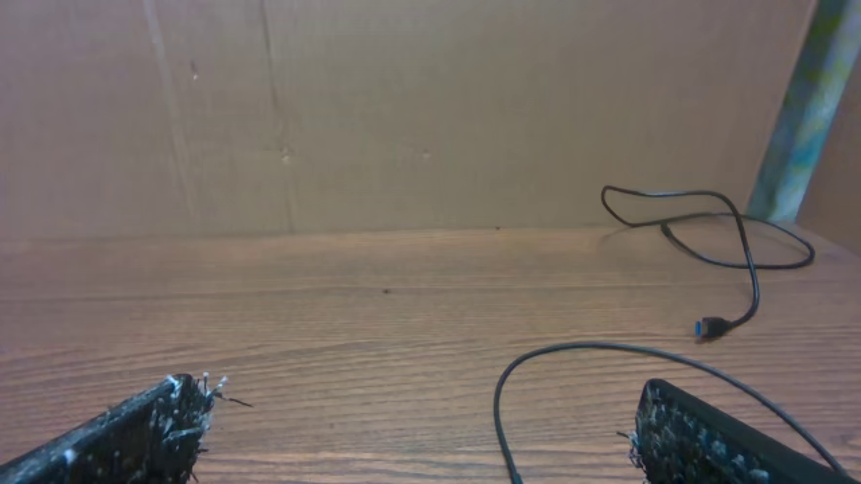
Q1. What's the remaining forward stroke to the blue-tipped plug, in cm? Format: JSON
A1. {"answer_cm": 26.4}

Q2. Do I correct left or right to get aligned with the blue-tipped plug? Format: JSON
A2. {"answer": "right"}

